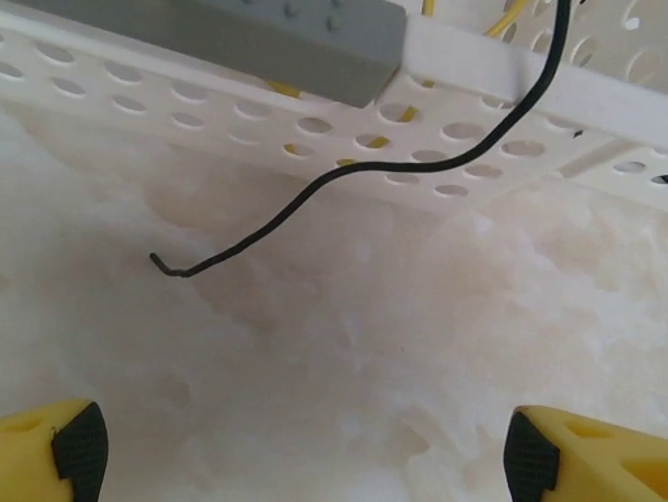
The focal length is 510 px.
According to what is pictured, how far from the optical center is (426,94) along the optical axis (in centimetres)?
9.4

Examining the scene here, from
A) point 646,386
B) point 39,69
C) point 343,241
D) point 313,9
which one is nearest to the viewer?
point 313,9

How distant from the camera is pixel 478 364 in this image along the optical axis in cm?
16.0

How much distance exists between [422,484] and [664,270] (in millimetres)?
122

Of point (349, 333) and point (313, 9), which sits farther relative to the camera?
point (349, 333)

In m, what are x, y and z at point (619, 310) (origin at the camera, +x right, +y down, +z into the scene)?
(0.098, 0.021, 0.182)

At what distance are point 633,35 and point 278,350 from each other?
0.114 metres

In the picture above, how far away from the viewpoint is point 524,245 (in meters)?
0.177

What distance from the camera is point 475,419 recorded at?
15.5 cm

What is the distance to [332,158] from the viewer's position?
0.137 metres

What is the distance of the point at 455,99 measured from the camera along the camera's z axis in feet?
0.309

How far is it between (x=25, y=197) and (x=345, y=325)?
9.5cm

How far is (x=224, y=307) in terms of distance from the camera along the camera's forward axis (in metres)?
0.141

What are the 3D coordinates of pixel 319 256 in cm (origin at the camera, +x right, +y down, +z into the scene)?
(-0.4, 0.2, 15.3)

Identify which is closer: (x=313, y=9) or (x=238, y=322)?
(x=313, y=9)

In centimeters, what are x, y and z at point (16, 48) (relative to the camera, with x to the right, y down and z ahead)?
(-6.6, -4.2, 10.1)

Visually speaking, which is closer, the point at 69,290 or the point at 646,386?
the point at 69,290

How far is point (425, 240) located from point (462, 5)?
9.3 cm

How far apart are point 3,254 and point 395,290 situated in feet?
0.358

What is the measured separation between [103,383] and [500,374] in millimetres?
115

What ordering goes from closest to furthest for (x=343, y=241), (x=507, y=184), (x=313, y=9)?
(x=313, y=9)
(x=507, y=184)
(x=343, y=241)

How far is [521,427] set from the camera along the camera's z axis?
9.1 centimetres

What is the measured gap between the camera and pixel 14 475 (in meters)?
0.066
